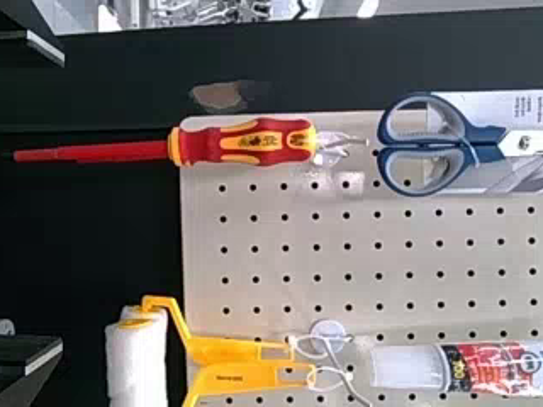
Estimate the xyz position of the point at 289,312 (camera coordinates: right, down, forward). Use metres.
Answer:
(0.016, 0.103, 0.347)

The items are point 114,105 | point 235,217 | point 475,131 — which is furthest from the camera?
point 114,105

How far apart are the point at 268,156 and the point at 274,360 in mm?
201

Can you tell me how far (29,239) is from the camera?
0.38m

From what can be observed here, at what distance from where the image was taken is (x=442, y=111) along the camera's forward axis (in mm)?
274

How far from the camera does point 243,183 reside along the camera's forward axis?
345 mm

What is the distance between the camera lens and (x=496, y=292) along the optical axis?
0.36m

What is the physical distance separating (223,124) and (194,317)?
0.18 metres

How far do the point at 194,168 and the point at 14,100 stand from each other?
23.5 cm

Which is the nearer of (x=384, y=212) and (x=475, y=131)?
(x=475, y=131)

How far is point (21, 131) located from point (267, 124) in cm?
25.9

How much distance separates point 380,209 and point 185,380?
0.882ft

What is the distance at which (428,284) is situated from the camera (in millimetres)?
359

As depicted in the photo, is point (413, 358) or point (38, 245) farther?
point (38, 245)

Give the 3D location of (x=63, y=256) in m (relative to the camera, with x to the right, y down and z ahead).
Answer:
(-0.227, 0.059, 0.383)

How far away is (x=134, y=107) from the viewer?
1.283 feet

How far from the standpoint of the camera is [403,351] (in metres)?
0.30

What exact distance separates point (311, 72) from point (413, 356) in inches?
11.39

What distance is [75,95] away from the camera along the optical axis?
389 millimetres

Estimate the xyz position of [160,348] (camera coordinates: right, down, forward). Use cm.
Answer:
(-8.8, 11.5, 28.4)

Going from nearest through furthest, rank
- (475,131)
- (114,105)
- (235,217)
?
(475,131)
(235,217)
(114,105)

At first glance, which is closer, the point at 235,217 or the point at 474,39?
the point at 235,217

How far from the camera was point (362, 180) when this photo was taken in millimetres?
355
